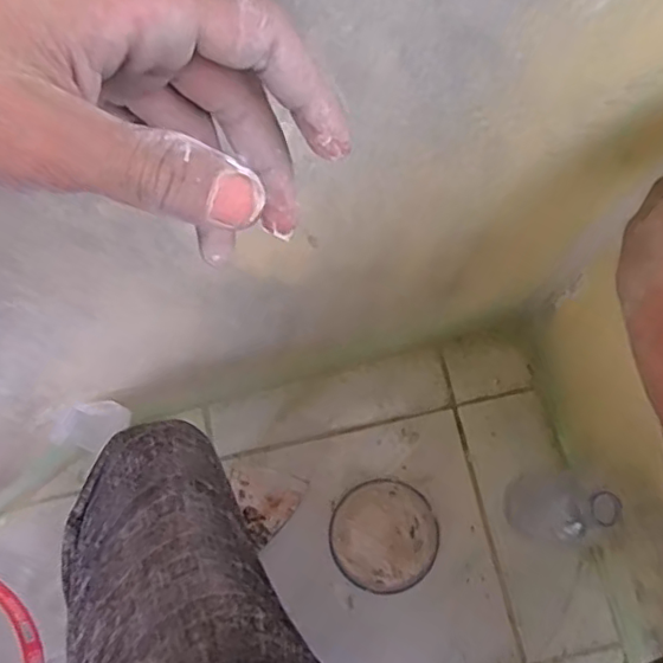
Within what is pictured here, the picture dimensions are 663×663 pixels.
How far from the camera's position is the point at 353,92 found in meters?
0.308

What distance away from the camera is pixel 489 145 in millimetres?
391

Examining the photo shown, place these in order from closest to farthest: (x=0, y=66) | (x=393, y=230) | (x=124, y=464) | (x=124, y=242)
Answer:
1. (x=0, y=66)
2. (x=124, y=242)
3. (x=393, y=230)
4. (x=124, y=464)

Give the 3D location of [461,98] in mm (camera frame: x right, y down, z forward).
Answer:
(65, -116, 337)

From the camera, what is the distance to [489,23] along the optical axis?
11.22 inches

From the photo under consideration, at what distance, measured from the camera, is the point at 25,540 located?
774 mm

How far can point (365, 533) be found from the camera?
0.787 meters

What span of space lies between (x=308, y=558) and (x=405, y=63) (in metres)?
0.621

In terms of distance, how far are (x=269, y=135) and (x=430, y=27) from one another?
9.4 cm

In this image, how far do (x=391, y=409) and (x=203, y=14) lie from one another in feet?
2.222

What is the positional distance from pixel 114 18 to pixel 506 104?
236mm

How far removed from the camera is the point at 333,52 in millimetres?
279

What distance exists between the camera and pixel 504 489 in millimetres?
803

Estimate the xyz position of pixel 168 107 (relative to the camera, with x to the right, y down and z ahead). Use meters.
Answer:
(-0.056, -0.077, 0.232)

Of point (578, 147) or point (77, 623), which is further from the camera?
point (77, 623)

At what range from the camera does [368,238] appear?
1.562 feet

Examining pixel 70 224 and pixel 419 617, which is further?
pixel 419 617

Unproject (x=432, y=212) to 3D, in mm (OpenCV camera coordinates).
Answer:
(70, -82, 464)

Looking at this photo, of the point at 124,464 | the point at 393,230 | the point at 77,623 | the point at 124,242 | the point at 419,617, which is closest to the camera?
the point at 124,242

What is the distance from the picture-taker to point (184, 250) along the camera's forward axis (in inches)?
16.55

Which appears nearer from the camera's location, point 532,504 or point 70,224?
point 70,224

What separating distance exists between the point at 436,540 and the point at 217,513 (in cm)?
31.5

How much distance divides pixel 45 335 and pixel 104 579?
19.6 cm
